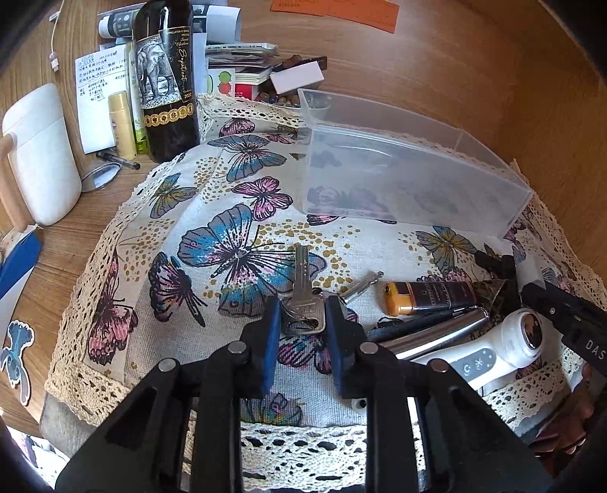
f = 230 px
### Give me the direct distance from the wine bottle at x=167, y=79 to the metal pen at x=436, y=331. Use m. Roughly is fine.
roughly 0.31 metres

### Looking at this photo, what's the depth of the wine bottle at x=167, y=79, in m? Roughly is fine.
roughly 0.16 metres

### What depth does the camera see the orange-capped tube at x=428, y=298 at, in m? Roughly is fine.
roughly 0.13 metres

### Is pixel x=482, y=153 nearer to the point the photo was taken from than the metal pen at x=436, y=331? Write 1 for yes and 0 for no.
0

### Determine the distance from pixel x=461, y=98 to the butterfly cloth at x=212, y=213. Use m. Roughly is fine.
roughly 0.49 metres

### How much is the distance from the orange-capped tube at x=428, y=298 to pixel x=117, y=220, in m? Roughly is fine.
roughly 0.25 metres

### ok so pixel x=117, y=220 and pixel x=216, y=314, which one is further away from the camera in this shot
pixel x=117, y=220

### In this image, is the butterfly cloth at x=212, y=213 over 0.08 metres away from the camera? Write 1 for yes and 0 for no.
1

